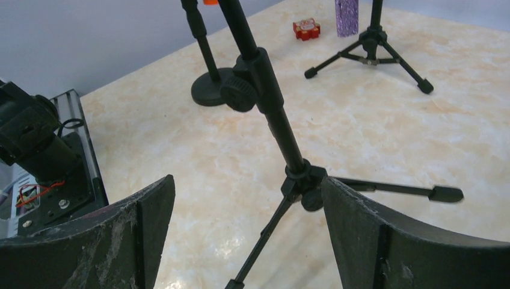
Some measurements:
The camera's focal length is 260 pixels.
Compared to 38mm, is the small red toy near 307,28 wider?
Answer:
yes
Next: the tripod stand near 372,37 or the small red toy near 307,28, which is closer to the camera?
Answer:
the tripod stand
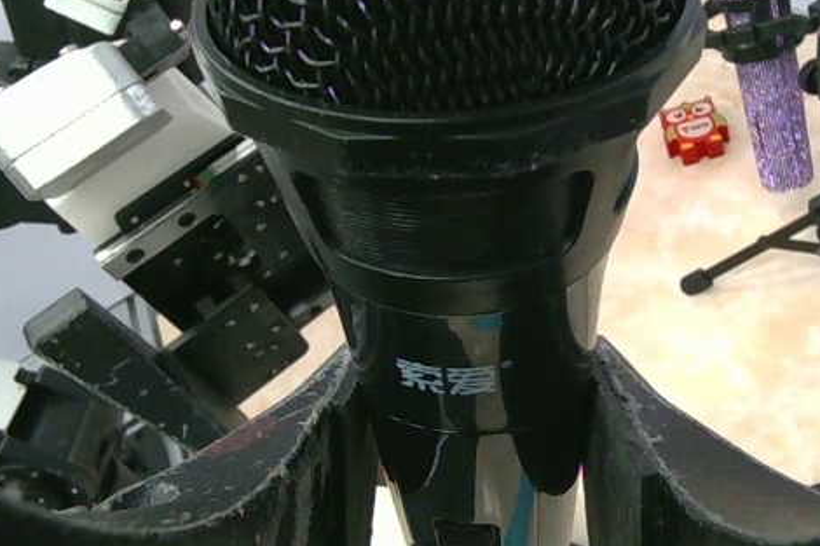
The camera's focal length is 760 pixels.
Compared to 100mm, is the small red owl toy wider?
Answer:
no
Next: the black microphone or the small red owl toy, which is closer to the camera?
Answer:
the black microphone
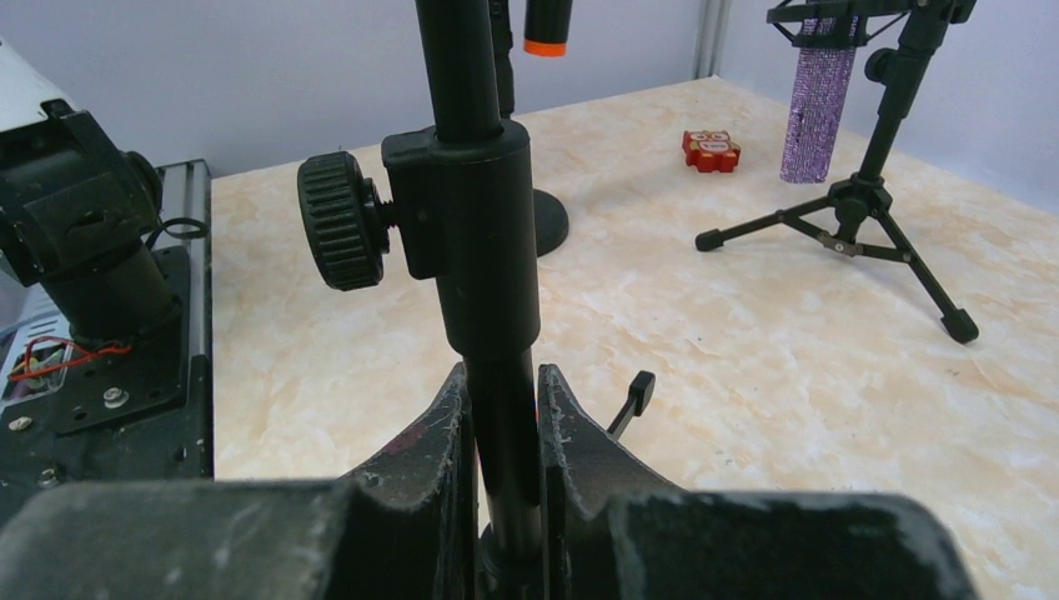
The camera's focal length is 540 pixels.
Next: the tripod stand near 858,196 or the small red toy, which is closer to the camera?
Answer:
the tripod stand
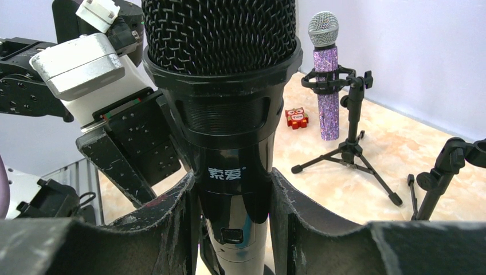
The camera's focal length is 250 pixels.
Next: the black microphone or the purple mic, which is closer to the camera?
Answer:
the black microphone
